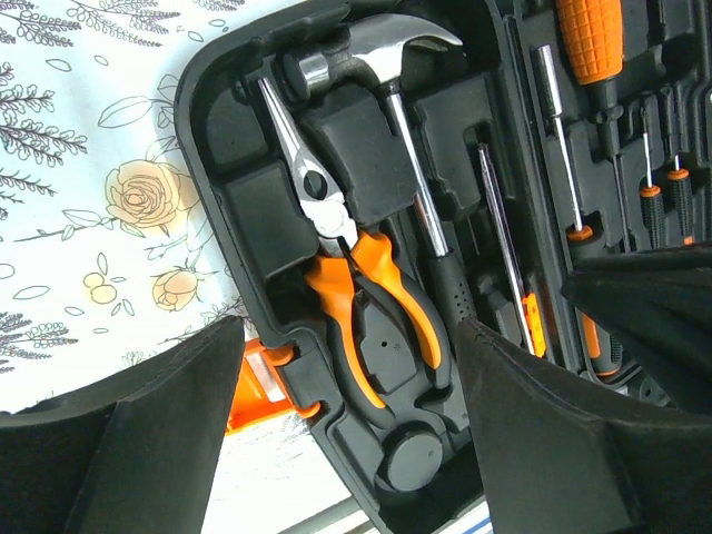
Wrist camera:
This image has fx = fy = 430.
If the robot picked up the thin screwdriver seen at (506, 245), it would carry it to the steel-headed hammer seen at (384, 56) by moving it to the left in the frame.
Vertical direction of the thin screwdriver seen at (506, 245) from the steel-headed hammer seen at (384, 56) in the frame: down
